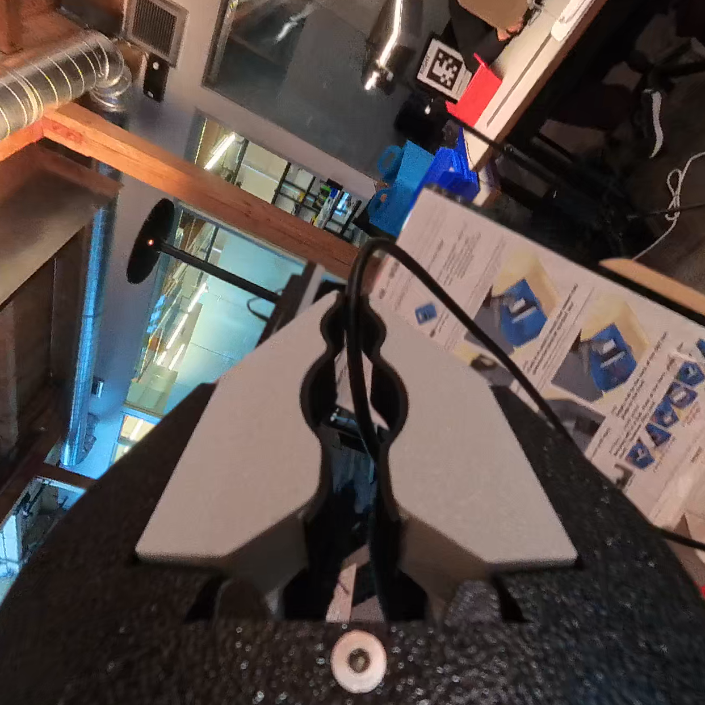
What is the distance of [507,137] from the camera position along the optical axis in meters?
1.661

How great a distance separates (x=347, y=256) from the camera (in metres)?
3.075

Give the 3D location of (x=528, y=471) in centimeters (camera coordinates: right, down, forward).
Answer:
(3.0, 2.0, 7.7)

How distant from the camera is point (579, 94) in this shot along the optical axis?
1.785 meters

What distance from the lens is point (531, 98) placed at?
1.495 meters

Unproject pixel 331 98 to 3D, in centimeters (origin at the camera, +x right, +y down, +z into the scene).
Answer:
(-16.9, -207.1, 367.3)

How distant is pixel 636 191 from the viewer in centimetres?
213.8

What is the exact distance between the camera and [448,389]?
95 mm

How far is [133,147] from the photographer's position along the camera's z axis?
268.1 cm

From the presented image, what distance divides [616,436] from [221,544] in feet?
1.982

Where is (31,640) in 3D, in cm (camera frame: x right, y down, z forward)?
(-3.8, 3.4, 5.5)

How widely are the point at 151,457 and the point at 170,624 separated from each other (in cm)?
3.0

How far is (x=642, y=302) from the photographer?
53.8 centimetres

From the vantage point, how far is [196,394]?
9.3 cm
